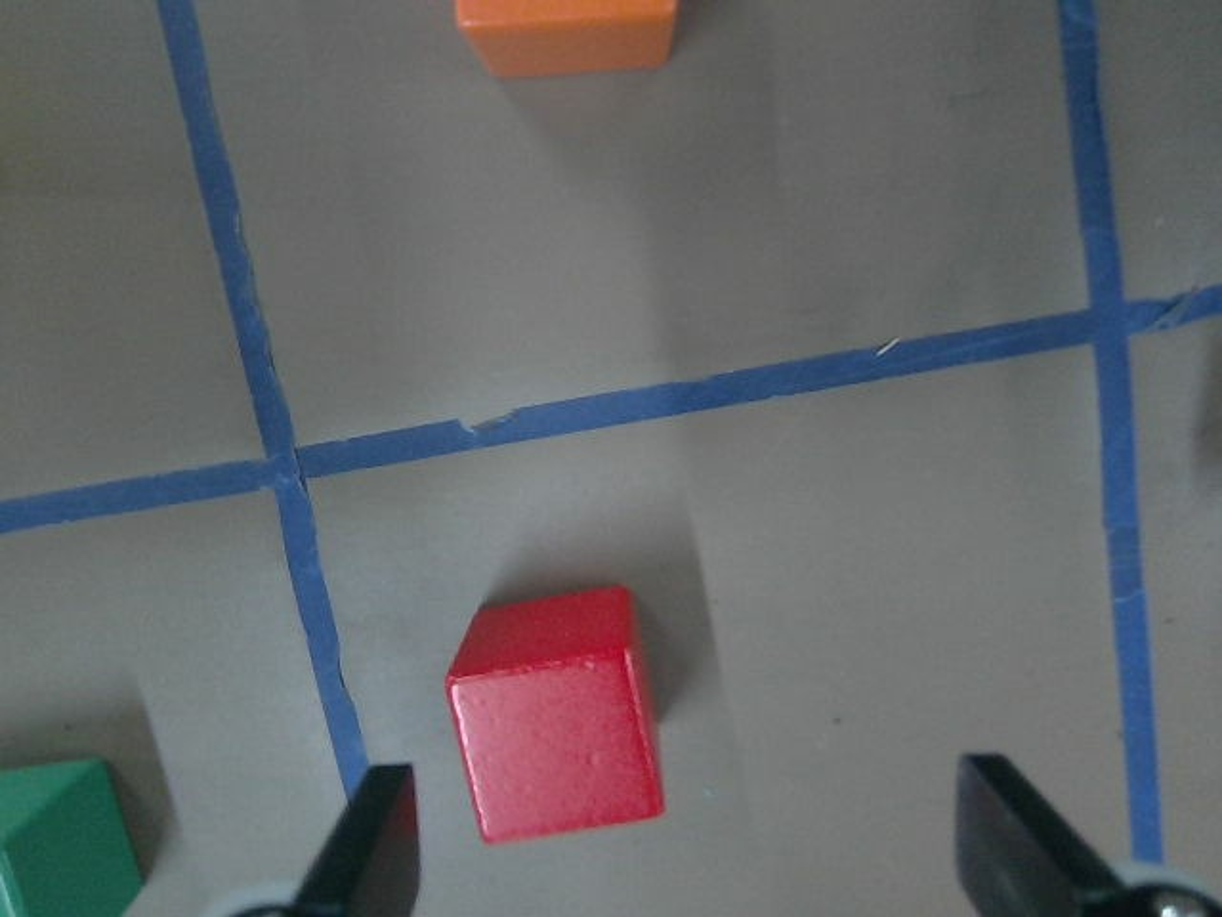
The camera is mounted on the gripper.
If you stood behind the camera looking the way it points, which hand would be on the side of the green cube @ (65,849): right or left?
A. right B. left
B.

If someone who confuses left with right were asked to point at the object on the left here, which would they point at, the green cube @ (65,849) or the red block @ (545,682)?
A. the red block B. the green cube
A.

